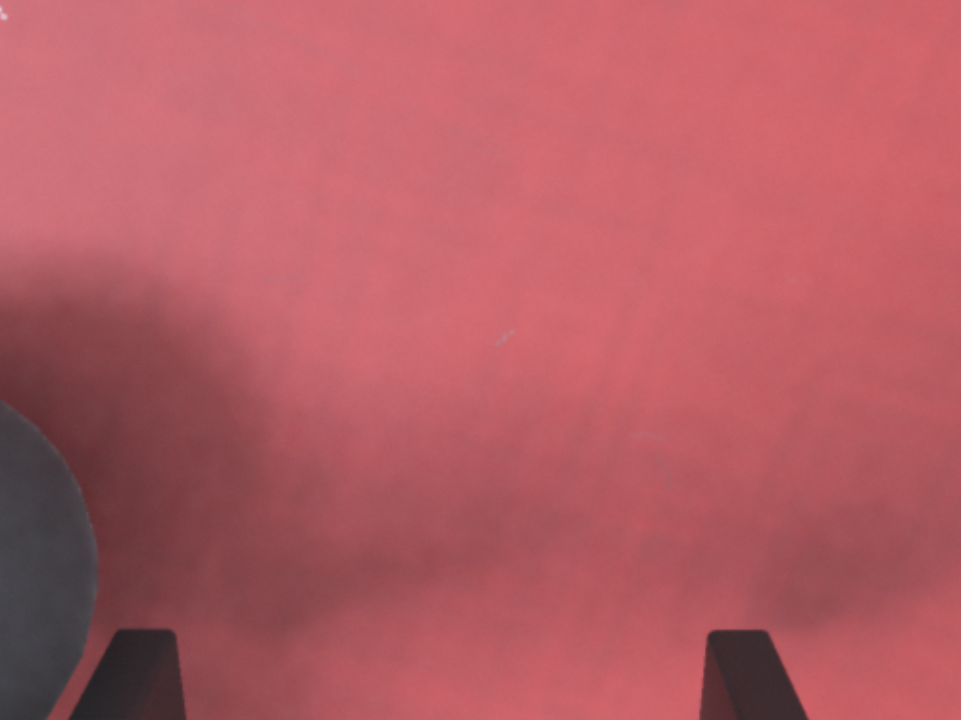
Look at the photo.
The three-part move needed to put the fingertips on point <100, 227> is 47 mm left, 61 mm up and 19 mm forward.
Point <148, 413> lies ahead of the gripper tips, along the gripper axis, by 19 mm.
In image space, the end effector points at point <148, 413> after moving up.
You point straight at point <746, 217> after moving 42 mm right and 62 mm up.
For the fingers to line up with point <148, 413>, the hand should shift 43 mm left.
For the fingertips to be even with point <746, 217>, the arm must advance 19 mm.
